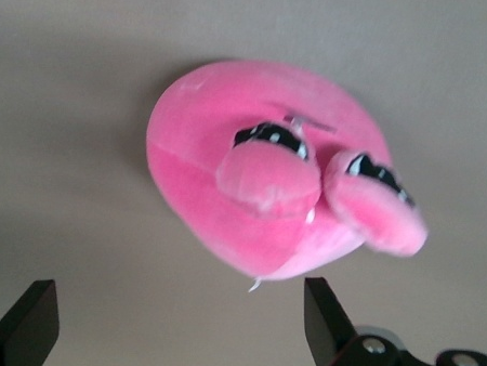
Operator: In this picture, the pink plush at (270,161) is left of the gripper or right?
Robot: right
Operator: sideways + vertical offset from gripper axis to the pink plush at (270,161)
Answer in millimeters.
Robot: 40 right, 42 up
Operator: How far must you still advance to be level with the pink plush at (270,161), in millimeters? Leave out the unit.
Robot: 38
